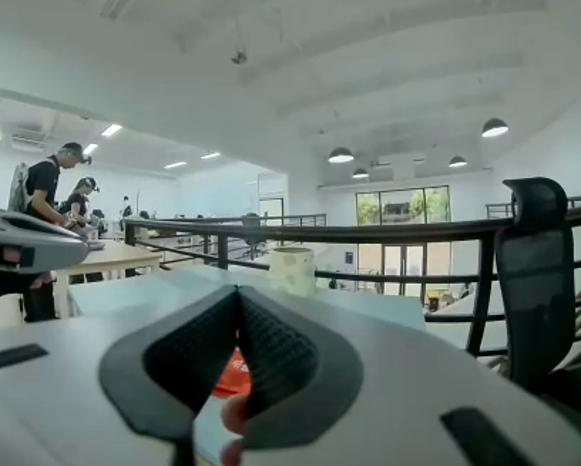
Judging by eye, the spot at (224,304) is 10 cm from the camera.
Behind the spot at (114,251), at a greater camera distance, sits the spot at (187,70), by 87 cm.
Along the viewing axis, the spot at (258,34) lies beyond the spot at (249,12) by 43 cm.
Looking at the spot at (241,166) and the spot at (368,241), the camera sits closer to the spot at (368,241).
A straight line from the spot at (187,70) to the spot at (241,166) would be 371 cm long.
